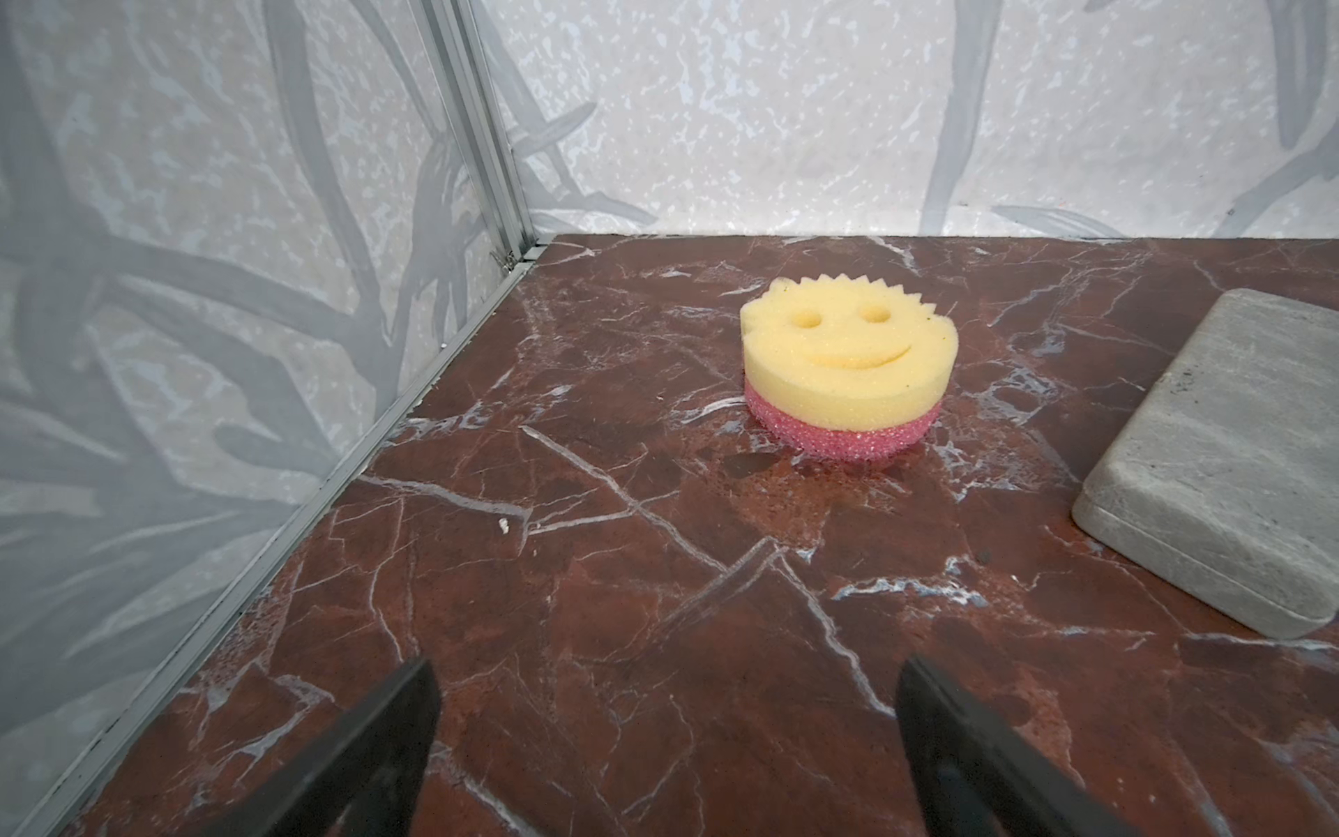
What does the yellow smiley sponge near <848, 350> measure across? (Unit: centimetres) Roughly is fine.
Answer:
10
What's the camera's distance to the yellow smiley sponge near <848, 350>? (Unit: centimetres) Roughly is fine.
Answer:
22
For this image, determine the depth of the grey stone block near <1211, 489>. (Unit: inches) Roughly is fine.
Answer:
6
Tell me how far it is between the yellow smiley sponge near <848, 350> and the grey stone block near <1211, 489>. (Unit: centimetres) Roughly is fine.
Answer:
13
